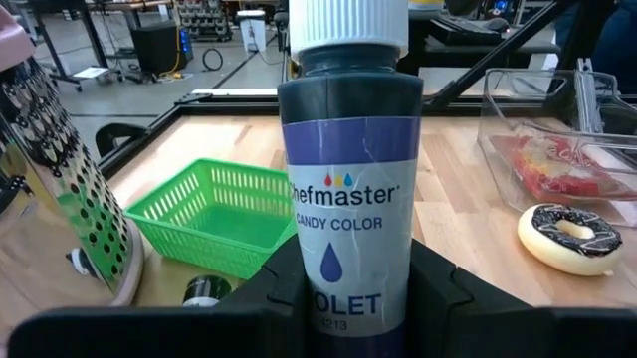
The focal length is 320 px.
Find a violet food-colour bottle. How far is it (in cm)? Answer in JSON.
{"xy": [350, 103], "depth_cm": 5.9}
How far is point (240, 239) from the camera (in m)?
0.33
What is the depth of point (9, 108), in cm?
17.5
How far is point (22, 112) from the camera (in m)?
0.18
